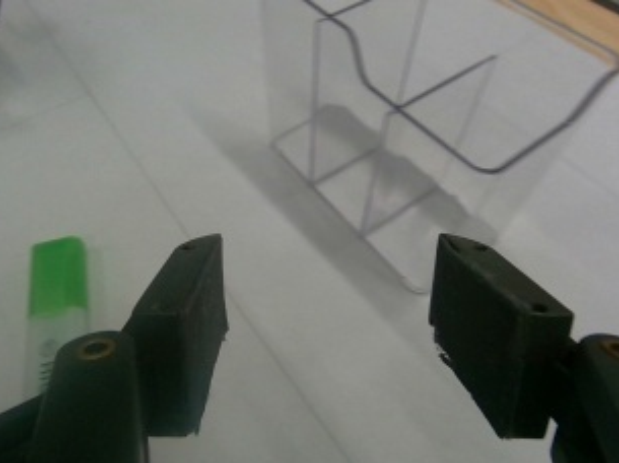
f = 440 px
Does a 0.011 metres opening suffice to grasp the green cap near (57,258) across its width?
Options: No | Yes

No

